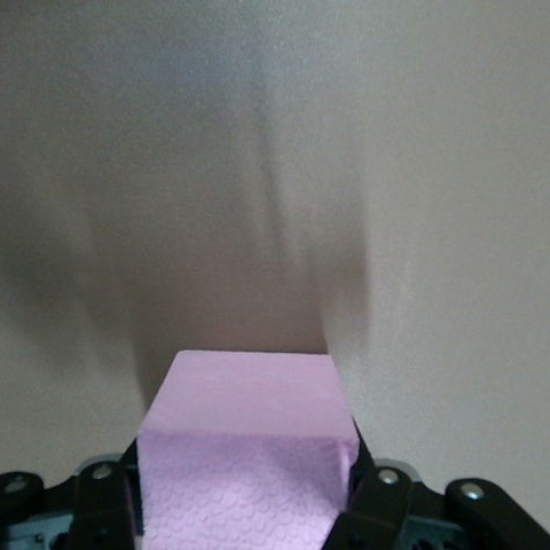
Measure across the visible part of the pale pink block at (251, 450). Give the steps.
Actual size: about 5.7 cm
Opposite edges: (139, 450), (358, 450)
Apparent size = 358 - 139 = 219 px
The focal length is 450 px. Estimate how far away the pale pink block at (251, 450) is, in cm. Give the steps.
Depth = focal length * actual size / apparent size = 450 * 5.7 / 219 = 11.7 cm
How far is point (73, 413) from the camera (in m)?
0.176
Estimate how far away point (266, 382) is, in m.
0.146
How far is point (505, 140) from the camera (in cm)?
16.6
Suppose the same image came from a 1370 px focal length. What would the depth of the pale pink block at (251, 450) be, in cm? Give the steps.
Depth = focal length * actual size / apparent size = 1370 * 5.7 / 219 = 35.7 cm
